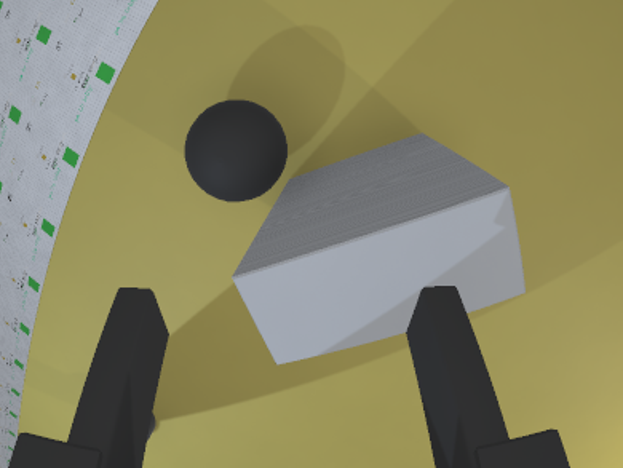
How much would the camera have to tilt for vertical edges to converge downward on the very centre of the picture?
22 degrees.
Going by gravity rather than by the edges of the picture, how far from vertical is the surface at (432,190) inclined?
0 degrees.
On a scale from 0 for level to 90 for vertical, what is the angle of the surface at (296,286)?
0 degrees.
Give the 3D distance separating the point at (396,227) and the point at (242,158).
0.12 metres.
